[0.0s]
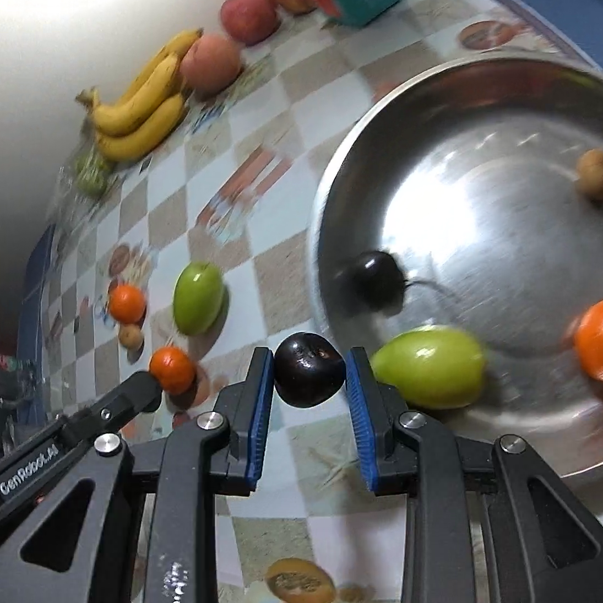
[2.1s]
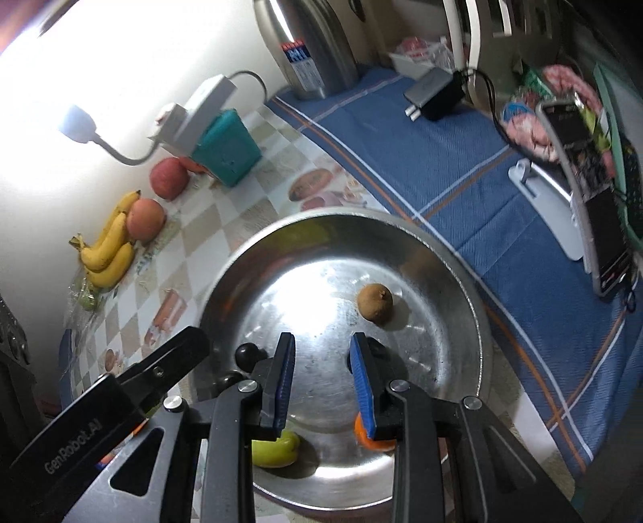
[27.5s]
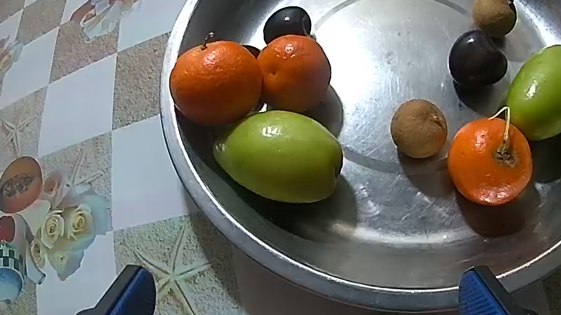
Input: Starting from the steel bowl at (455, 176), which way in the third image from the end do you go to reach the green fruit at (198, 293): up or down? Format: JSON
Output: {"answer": "down"}
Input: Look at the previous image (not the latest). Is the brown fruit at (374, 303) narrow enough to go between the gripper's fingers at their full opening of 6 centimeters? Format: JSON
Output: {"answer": true}
